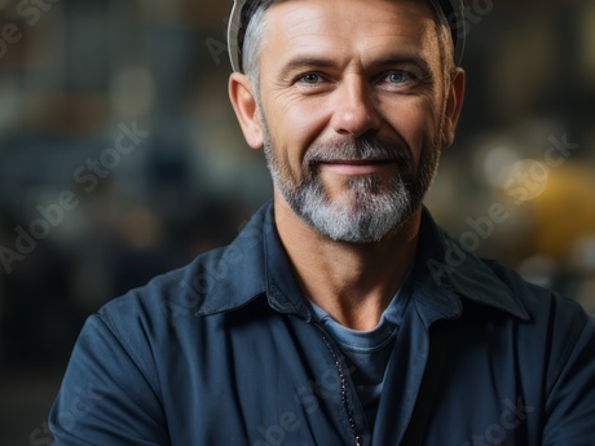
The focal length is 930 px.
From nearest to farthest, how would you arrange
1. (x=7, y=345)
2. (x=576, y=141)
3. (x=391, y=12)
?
(x=391, y=12) < (x=7, y=345) < (x=576, y=141)

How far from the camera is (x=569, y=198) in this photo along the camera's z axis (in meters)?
9.01

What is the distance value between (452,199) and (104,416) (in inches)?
344

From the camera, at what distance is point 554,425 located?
1445 mm

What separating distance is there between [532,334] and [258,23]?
676 millimetres

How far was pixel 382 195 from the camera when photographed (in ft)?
4.73

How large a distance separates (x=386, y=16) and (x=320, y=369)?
561 millimetres

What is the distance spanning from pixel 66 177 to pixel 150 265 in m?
1.24

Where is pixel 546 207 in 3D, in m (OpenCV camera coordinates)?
(2.45, -0.15, 8.95)

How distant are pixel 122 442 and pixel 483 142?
364 inches

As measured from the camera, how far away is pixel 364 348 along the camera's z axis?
1518 mm

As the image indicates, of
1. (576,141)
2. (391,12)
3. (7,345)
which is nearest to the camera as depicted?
(391,12)

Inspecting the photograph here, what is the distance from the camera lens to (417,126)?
1.44 metres

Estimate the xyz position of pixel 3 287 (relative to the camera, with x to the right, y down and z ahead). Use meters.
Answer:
(-2.58, 0.56, 8.37)

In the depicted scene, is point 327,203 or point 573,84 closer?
point 327,203

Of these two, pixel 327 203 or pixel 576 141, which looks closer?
pixel 327 203

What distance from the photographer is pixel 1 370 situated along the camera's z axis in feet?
25.6

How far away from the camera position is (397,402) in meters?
1.42

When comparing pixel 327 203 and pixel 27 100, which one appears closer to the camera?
pixel 327 203

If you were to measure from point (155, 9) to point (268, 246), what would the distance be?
25.6 feet

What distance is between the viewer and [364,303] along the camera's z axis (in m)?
1.56

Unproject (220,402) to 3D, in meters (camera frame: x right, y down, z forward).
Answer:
(-0.11, 0.27, 1.42)

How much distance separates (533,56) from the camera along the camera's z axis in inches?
425
